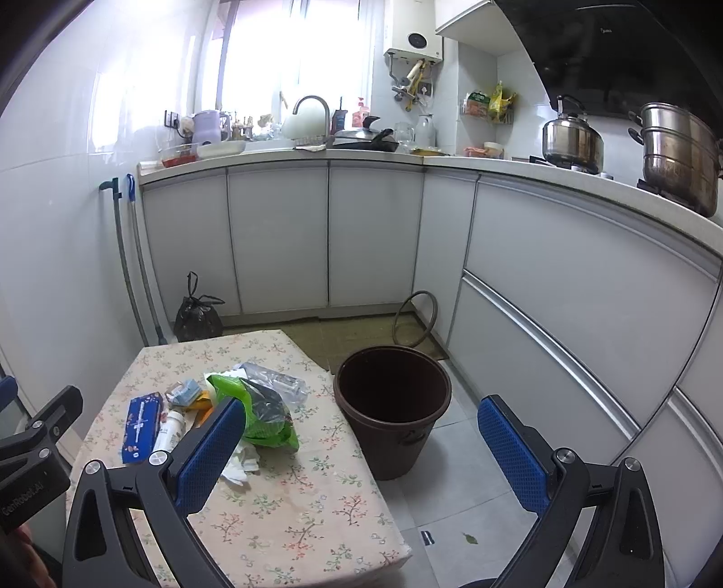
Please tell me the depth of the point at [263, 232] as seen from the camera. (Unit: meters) About 1.021 meters
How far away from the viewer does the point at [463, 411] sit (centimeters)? About 86.3 centimeters
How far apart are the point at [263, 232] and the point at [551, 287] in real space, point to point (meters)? About 0.997 meters
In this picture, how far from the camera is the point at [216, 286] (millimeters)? About 1079 millimeters
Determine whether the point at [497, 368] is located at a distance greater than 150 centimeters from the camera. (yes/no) No
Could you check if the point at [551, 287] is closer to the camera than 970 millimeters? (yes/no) Yes
